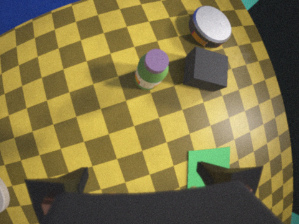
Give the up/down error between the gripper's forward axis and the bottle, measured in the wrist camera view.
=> up: 8 cm
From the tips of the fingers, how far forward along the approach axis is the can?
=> approximately 19 cm
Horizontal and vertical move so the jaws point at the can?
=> right: 14 cm and up: 17 cm
